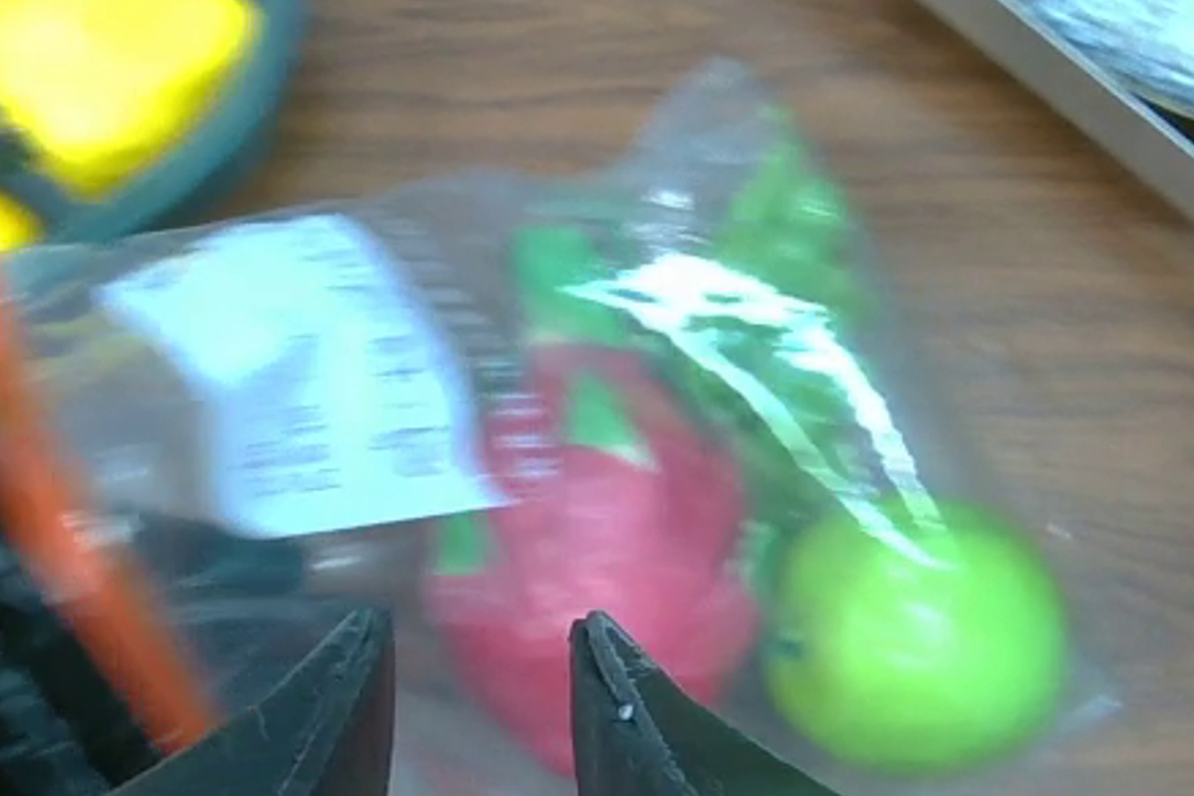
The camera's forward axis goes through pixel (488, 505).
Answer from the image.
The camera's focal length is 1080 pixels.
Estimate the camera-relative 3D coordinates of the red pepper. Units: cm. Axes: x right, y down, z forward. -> (3.6, 0.8, 26.7)
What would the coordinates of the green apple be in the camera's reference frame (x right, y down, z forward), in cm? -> (10.9, 3.8, 27.2)
